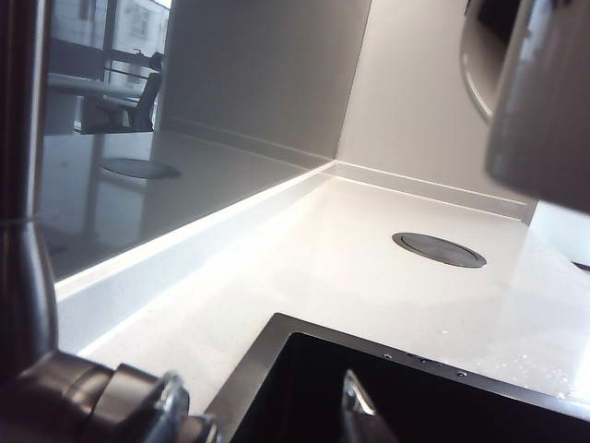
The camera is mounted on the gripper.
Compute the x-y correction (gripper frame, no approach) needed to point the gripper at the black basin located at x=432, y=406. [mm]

Right 120 mm and down 236 mm

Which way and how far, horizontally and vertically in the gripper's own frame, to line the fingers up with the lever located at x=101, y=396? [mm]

Left 61 mm and down 44 mm

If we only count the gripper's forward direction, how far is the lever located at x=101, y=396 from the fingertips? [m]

Approx. 0.033 m

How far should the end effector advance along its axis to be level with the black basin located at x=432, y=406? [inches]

Approx. 7.0 in

